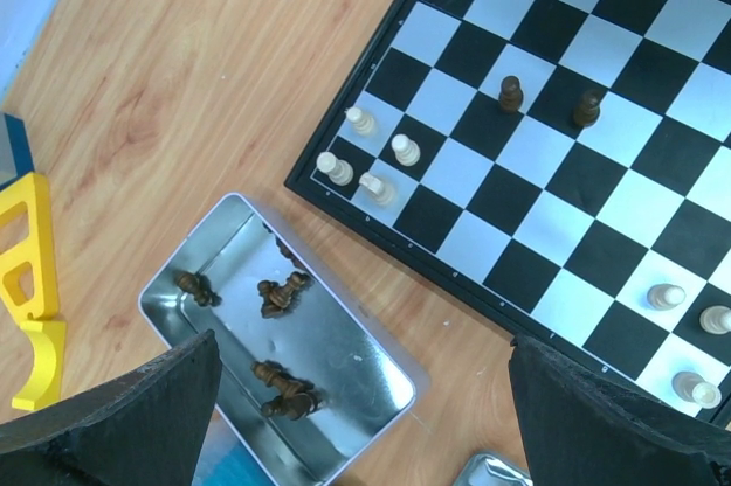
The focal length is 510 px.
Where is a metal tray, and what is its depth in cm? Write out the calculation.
Position in the image: (328, 341)
Edge pixels: (179, 247), (366, 446)
Size in pixels = √((366 - 179)² + (446 - 247)²) = 273 px
Actual size ≈ 19.8 cm
Depth = focal length · actual size / size in pixels = 510 · 19.8 / 273 = 37.0 cm
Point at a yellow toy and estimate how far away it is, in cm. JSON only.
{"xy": [23, 199], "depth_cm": 44.6}
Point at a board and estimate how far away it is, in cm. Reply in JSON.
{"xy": [551, 215], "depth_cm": 31.4}
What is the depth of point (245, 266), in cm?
39.4
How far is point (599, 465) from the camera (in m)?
0.092
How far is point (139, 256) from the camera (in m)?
0.427
